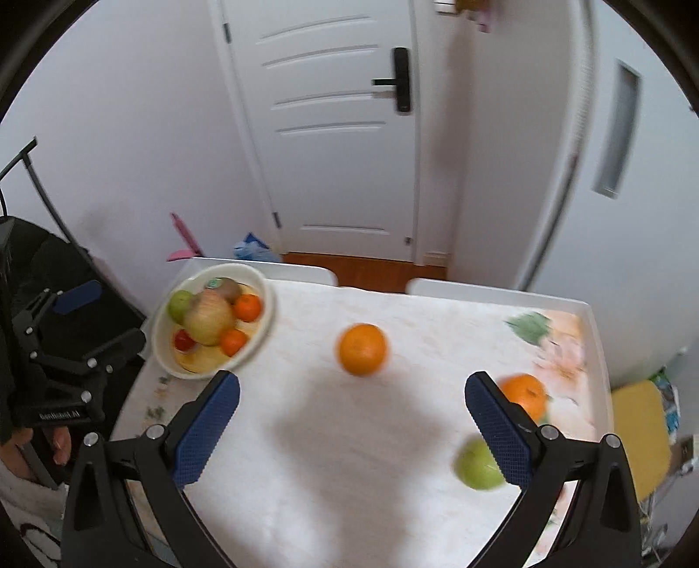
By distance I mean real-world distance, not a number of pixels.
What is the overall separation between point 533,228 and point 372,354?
0.289 m

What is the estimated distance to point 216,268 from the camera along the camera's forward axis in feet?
1.299

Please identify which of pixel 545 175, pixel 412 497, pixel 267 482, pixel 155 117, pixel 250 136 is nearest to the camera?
pixel 412 497

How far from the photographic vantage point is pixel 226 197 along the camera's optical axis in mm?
1061

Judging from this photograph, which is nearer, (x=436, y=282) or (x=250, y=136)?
(x=436, y=282)

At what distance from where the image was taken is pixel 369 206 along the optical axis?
123.5cm

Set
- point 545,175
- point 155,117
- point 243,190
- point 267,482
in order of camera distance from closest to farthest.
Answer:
point 267,482 < point 545,175 < point 155,117 < point 243,190

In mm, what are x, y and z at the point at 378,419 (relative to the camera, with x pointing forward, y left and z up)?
(260, -29, -127)

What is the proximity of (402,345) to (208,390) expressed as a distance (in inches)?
10.11

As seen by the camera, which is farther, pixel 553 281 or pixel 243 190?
pixel 243 190

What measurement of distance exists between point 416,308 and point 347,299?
93mm

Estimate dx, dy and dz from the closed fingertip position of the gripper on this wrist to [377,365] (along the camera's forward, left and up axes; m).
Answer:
(0.146, -0.028, -0.034)

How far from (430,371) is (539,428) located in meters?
0.232

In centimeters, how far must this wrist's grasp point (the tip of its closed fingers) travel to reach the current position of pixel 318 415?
17.0

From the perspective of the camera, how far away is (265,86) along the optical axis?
2.718ft

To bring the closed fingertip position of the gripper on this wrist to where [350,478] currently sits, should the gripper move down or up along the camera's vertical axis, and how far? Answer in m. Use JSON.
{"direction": "down", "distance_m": 0.141}

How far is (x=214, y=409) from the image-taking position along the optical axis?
0.083 metres

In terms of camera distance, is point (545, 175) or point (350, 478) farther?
point (545, 175)

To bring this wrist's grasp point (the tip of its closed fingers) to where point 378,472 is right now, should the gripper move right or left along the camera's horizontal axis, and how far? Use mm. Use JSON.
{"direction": "right", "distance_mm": 27}

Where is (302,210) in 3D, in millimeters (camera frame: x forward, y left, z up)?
(1339, 253, 460)

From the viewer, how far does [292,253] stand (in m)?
1.605

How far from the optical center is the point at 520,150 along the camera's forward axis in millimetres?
332

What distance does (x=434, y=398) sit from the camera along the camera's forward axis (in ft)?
0.878

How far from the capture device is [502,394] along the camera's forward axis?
8.3 centimetres

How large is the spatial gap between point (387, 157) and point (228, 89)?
797 millimetres

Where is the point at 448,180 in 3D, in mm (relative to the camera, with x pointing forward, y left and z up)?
(1019, -419, 506)

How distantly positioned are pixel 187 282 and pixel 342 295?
0.256m
